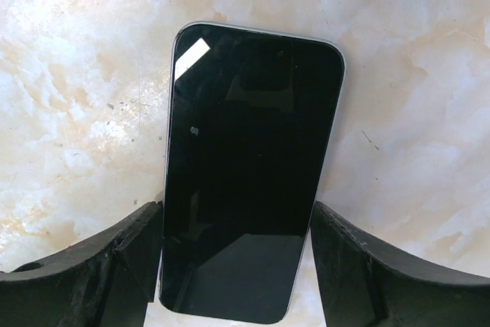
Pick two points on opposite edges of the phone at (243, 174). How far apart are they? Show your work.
True span ≈ 7.2 cm
Edges: (168, 163), (317, 185)
Apparent span = √((317 - 168)² + (185 - 163)²) = 151 px
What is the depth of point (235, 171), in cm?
14.1
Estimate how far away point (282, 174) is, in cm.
14.2
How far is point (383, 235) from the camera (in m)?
0.16
